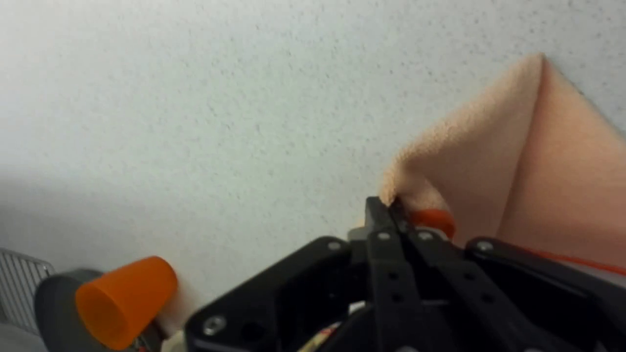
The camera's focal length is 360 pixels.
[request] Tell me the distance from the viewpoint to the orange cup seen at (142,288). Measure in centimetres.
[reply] 38.1 cm
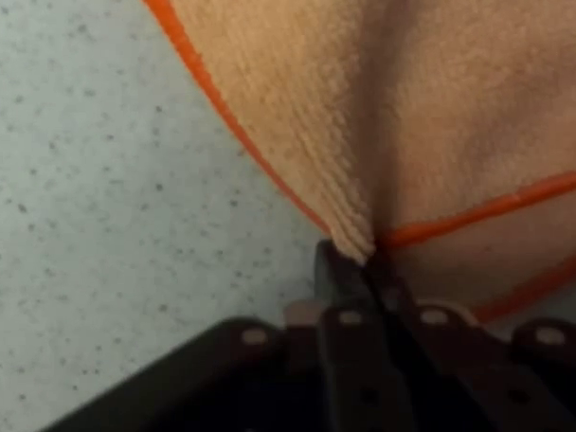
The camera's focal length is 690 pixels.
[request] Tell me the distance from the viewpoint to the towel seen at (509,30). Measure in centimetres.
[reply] 15.1 cm
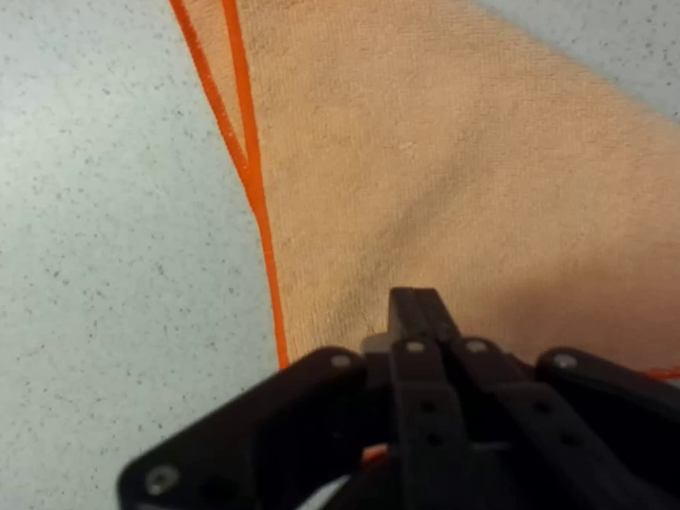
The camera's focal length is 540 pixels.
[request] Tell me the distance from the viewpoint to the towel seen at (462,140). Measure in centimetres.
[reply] 20.2 cm
